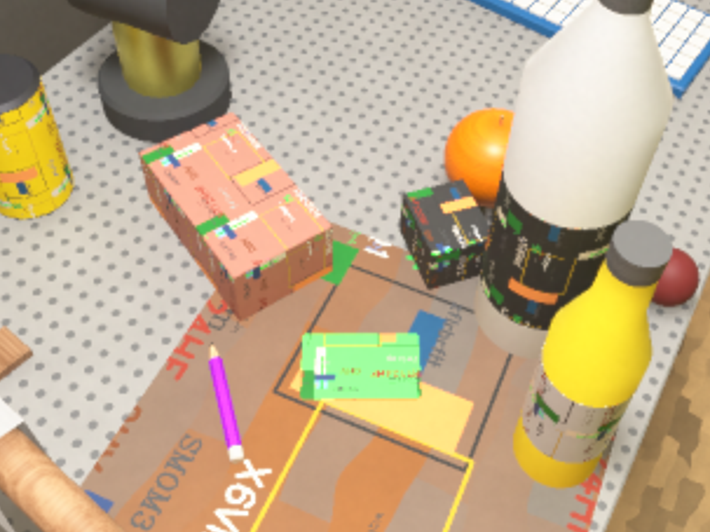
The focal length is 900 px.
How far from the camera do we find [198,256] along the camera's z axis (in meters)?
0.698

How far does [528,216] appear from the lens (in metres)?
0.552

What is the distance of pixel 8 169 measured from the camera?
68.6 centimetres

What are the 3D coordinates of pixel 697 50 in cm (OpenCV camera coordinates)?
(34.0, -21.4, 85.8)

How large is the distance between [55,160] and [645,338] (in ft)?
1.528

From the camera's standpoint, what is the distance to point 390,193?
762mm

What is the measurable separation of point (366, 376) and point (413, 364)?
36mm

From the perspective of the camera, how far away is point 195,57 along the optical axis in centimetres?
77.0

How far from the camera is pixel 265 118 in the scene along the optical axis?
812mm

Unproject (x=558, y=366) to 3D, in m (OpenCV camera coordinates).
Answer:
(0.116, 0.057, 0.508)

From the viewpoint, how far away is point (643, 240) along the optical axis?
1.444 feet

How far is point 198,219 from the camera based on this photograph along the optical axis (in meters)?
0.666

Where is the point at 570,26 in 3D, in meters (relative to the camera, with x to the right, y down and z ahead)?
(0.118, -0.131, 0.477)

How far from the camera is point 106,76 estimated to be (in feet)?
2.589
